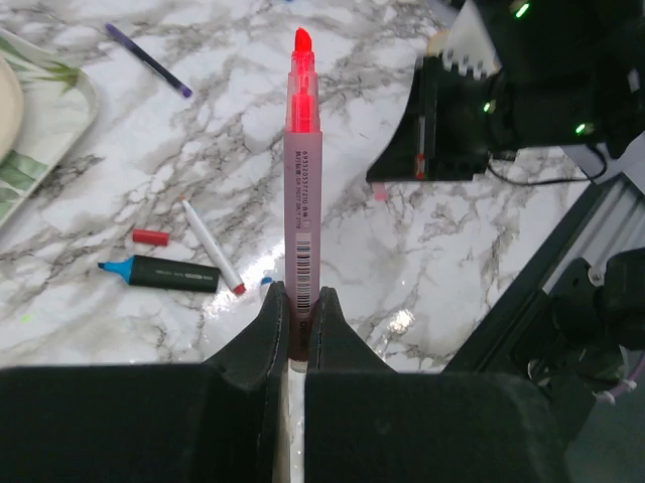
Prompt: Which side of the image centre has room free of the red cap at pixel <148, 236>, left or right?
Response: Right.

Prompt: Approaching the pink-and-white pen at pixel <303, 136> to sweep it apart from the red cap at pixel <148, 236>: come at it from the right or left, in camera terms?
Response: Left.

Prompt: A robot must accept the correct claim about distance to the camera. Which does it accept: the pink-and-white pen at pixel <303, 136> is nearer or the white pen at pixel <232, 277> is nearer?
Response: The pink-and-white pen is nearer.

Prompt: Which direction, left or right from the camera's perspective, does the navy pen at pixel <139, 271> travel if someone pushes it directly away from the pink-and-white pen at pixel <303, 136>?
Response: Left.

